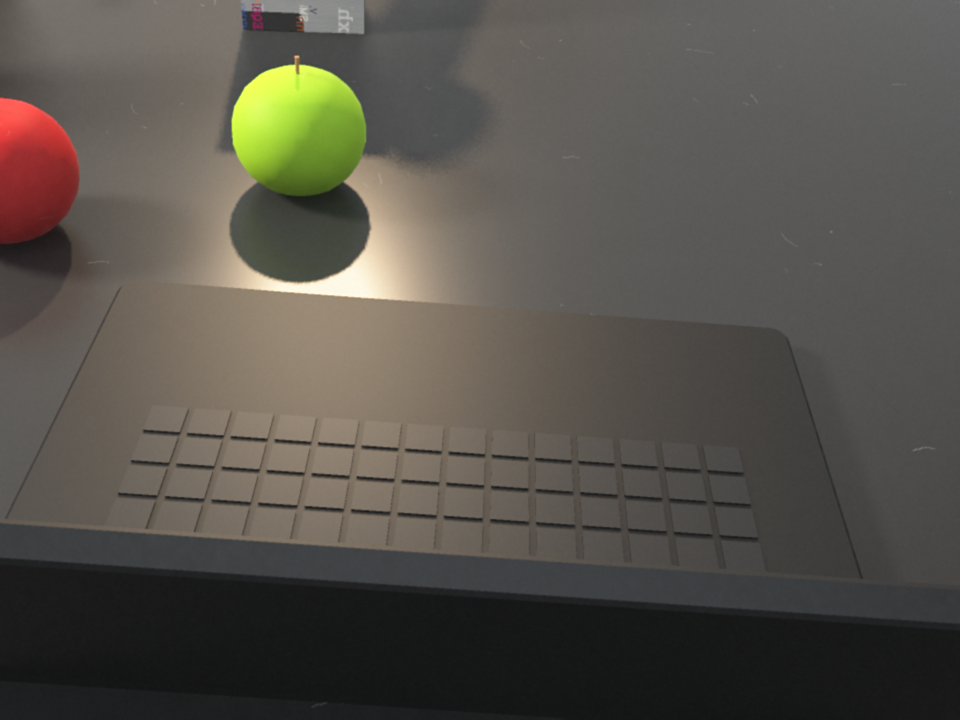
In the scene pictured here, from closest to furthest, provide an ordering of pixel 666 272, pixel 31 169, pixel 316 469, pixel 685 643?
pixel 685 643
pixel 316 469
pixel 31 169
pixel 666 272

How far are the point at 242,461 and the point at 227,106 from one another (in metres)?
0.36

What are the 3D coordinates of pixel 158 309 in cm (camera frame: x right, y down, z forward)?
(-16.0, -2.5, 54.5)

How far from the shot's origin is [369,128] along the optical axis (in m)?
0.73

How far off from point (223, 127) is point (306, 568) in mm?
579

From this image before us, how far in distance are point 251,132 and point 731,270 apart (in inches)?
11.19

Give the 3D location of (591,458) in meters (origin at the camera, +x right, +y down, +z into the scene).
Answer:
(0.049, 0.043, 0.482)

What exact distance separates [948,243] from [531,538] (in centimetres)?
37.8

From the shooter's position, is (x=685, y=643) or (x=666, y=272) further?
(x=666, y=272)

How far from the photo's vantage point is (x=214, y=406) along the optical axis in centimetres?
49.2

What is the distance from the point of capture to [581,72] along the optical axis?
0.83 m

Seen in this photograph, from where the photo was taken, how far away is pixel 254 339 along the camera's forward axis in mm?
532

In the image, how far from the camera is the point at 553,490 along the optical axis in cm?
46.6

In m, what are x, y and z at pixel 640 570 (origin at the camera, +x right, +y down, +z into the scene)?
(0.028, 0.037, 0.195)

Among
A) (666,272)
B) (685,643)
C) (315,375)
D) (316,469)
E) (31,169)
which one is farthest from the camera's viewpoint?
(666,272)

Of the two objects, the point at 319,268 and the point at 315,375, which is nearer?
the point at 315,375

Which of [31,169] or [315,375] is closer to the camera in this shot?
[315,375]

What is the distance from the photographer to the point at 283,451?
47.2 cm

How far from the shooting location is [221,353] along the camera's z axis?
52.2 centimetres

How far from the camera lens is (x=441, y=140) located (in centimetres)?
72.9

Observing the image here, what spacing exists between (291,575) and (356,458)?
283mm

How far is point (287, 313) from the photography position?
0.55m

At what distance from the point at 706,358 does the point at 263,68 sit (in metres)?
0.42
